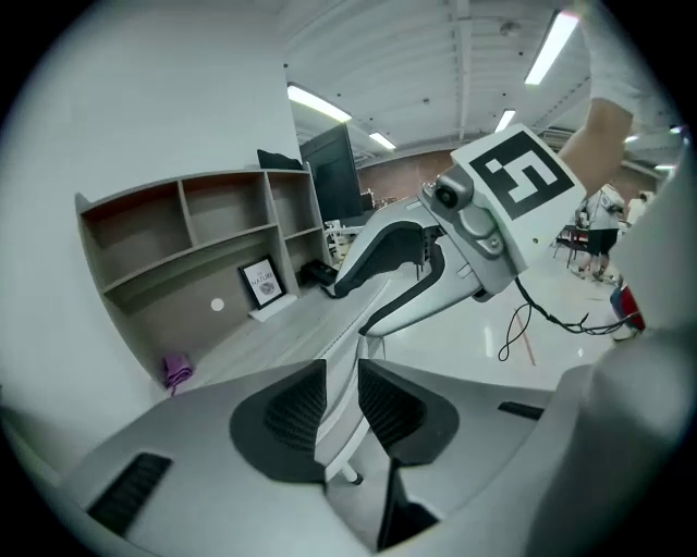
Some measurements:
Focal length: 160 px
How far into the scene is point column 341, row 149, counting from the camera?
Point column 341, row 149 sits about 99.9 centimetres away.

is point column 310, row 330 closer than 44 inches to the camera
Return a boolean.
true

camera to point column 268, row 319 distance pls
About 60.9 centimetres from the camera.

